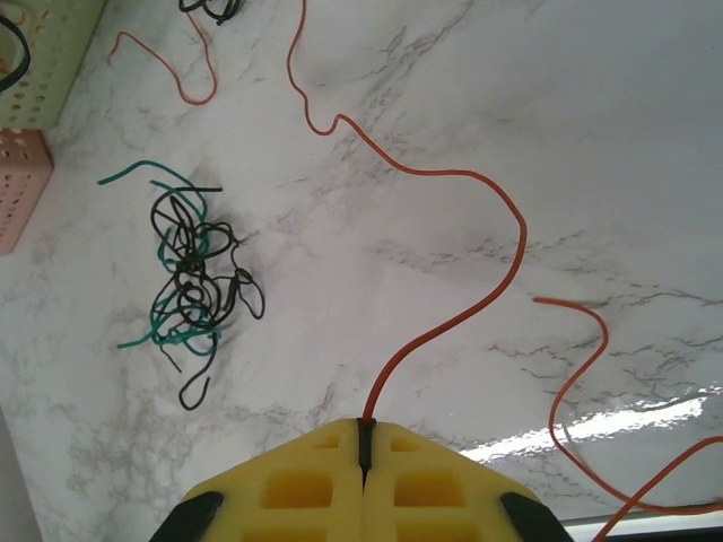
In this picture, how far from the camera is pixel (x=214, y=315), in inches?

12.6 in

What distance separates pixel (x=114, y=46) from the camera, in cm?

36.1 cm

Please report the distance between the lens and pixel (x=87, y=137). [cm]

40.7 cm

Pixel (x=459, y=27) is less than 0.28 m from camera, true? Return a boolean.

True

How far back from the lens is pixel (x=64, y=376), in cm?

51.4 cm

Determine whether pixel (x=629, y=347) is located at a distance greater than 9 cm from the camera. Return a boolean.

True

